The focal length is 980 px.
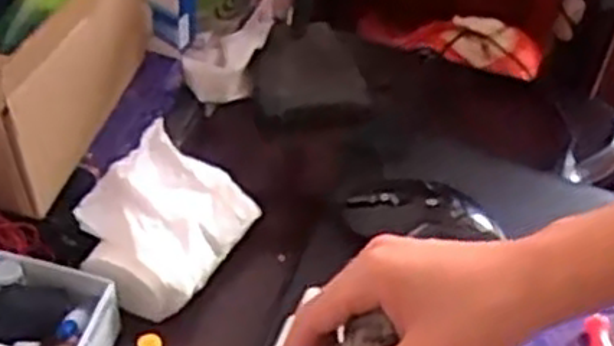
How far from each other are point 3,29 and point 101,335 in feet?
0.734

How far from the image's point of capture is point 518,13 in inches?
56.03

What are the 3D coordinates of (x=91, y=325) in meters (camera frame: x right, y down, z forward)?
(-0.150, 0.106, 0.677)

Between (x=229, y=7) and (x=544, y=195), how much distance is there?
0.327 metres

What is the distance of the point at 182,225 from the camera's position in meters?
0.751

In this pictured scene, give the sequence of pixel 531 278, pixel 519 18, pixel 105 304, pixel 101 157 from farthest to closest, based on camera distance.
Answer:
pixel 519 18 → pixel 101 157 → pixel 105 304 → pixel 531 278

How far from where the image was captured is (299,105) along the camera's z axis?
898 millimetres

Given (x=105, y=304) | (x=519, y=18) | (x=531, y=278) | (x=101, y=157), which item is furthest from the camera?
(x=519, y=18)

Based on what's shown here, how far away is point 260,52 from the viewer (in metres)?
0.930

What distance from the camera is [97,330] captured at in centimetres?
68.3

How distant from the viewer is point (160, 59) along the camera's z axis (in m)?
0.839

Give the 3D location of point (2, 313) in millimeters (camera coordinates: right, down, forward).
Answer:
(-217, 100, 691)

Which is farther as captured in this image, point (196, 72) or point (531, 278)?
point (196, 72)

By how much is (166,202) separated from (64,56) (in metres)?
0.134

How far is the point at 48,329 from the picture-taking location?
701 millimetres

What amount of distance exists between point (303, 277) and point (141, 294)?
0.124 metres

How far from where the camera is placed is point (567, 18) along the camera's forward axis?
1107mm

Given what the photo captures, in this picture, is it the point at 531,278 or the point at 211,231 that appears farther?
the point at 211,231

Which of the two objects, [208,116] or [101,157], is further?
[208,116]

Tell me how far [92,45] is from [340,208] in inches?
9.11

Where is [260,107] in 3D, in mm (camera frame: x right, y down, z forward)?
(-44, -61, 912)

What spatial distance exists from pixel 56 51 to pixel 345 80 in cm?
32.6

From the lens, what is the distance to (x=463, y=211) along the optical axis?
2.508 ft
